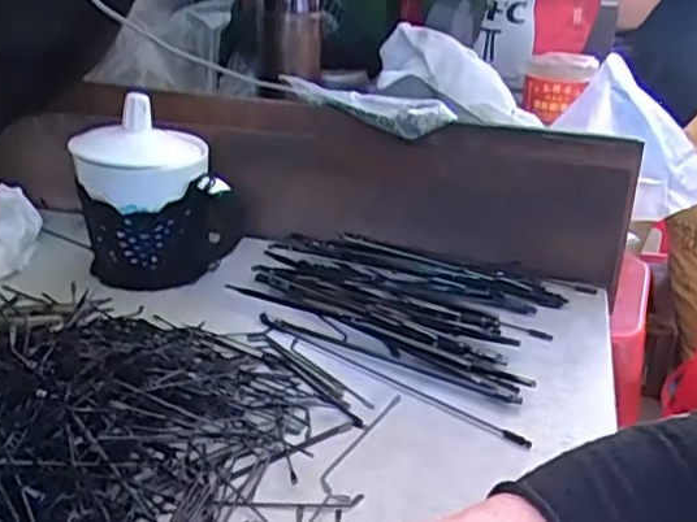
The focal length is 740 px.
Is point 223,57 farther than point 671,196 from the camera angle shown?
Yes

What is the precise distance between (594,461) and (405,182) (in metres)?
0.325

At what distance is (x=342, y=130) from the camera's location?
57.0cm

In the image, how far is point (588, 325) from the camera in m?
0.521

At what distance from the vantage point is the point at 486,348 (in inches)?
18.53

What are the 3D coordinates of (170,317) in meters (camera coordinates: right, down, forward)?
(-0.119, 0.038, 0.504)

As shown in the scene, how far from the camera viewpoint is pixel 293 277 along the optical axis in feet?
1.790

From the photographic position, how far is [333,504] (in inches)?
14.01

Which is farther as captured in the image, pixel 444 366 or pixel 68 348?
pixel 444 366

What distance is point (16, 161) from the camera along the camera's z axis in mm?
645

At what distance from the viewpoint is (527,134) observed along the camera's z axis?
553mm

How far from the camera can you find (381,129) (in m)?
0.554

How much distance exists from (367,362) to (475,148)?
19.2 centimetres

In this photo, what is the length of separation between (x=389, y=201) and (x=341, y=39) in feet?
1.128

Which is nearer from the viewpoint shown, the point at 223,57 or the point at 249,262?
the point at 249,262

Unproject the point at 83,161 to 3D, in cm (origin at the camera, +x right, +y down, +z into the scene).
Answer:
(-17.8, -6.7, 50.9)

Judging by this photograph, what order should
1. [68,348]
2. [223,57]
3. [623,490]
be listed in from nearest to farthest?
1. [623,490]
2. [68,348]
3. [223,57]

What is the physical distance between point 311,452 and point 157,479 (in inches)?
3.06

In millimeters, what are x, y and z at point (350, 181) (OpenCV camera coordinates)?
(2, -63, 583)

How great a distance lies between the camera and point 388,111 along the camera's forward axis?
0.547m

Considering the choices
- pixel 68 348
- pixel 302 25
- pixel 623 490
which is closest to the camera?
pixel 623 490

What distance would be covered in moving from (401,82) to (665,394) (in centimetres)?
94.6

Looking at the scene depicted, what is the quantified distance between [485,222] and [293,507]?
0.296 m
